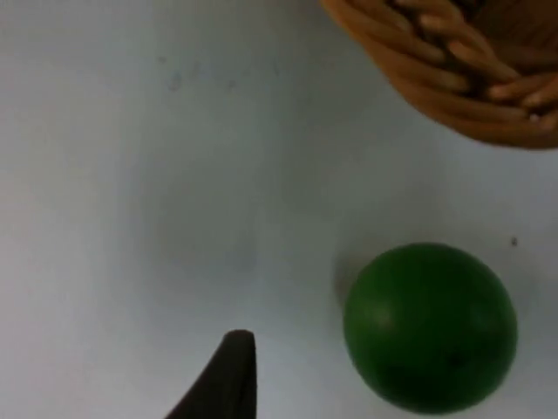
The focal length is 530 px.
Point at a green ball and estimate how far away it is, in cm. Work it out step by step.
Location: (429, 327)
Endpoints: (343, 328), (517, 328)
Apparent size = 517 - 343 = 174 px
True size ≈ 4.3 cm
Depth = focal length * true size / apparent size = 530 * 4.3 / 174 = 13.1 cm
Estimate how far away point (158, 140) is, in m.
0.16
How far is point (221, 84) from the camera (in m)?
0.15
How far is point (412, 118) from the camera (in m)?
0.16
